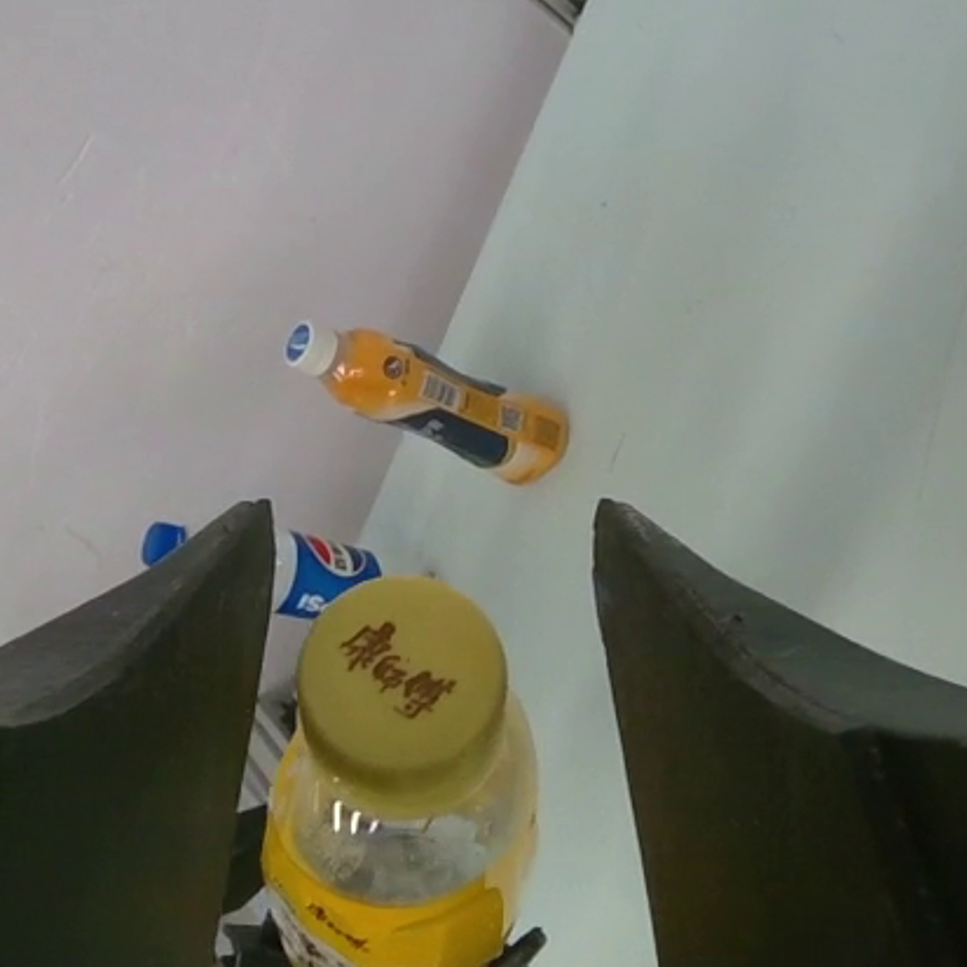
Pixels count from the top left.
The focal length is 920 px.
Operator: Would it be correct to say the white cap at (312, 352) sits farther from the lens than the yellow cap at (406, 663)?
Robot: Yes.
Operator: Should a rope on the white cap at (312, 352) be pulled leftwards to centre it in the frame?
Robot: No.
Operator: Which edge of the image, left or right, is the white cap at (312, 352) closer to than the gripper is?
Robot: Left.
